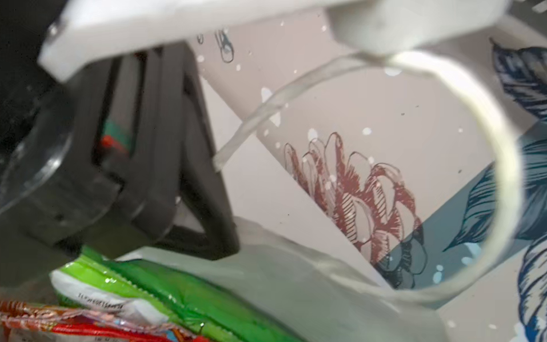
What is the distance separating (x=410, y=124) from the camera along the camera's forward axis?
1.840 feet

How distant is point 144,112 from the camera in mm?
91

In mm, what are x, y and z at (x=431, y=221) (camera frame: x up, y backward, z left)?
(-64, -566, -189)

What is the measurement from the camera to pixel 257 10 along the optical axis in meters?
0.07

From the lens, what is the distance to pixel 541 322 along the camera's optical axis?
1.687ft

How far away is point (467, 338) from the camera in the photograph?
0.56 meters

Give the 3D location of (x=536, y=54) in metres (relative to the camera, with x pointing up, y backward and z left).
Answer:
(0.101, -0.477, -0.240)

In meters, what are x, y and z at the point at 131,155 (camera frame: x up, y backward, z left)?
(0.003, -0.080, 0.031)

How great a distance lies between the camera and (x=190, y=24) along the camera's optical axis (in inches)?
2.81

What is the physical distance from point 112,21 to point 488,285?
1.851ft

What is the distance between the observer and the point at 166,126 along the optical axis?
9.8 centimetres

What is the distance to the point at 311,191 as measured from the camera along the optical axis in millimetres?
669

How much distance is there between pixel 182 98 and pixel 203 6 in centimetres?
4.7

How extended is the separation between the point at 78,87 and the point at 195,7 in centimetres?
2.8

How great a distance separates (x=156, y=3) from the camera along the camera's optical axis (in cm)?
6.9

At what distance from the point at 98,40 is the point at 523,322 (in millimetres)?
578

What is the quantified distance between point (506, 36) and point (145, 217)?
495mm
